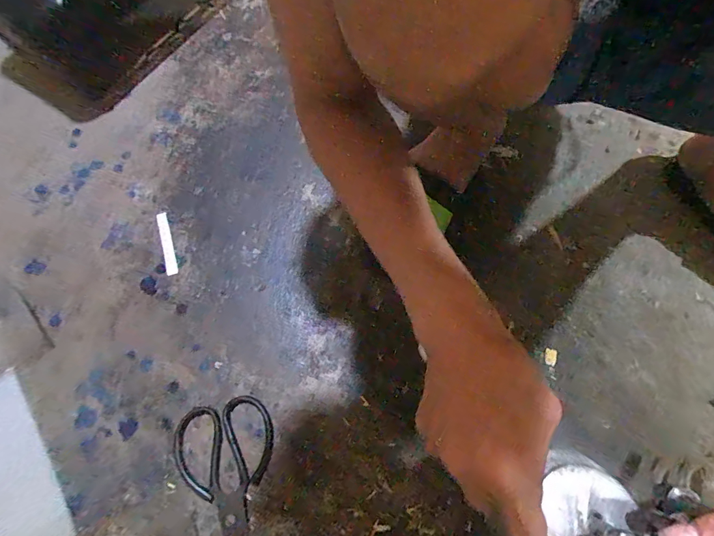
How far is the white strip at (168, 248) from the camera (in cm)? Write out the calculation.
Edges: (160, 212), (173, 275)
True size: about 8.4 cm
Apparent size = sqrt((173 - 160)^2 + (275 - 212)^2) = 64 px
Focal length: about 380 px
Distance from the camera = focal length * true size / apparent size = 380 * 8.4 / 64 = 49.9 cm
